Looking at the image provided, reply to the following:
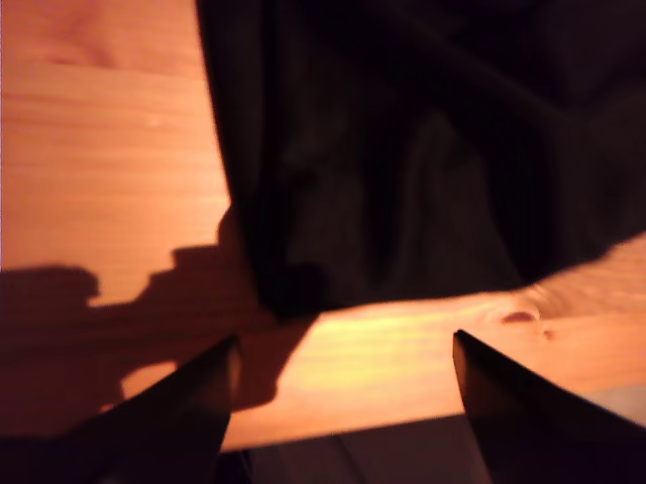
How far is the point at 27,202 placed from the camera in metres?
0.137

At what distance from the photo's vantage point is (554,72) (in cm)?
18.7

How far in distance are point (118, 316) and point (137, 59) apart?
8.1 cm

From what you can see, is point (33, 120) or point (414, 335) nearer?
point (33, 120)

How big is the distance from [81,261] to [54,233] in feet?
0.037

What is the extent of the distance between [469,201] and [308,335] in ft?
0.279

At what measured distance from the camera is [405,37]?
0.536ft

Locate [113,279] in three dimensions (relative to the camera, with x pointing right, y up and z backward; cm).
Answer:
(-7.2, -0.9, -14.9)

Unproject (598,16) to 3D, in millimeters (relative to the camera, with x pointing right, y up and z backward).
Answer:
(108, 97, -188)

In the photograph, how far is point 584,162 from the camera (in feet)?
0.663

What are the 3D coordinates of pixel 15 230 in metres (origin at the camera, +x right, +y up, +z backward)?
(-0.095, 0.006, -0.137)

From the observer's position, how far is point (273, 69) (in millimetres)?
150

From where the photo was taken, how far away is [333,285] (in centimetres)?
17.4

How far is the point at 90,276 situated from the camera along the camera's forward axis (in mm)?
146

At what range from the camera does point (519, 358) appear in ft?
0.708

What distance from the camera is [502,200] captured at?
0.630ft

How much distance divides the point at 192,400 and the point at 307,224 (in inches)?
3.22

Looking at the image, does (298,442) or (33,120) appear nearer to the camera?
(33,120)

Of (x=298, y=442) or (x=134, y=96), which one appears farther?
(x=298, y=442)

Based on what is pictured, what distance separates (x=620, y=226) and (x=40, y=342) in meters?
0.242

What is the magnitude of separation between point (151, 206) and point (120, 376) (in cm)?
5.9
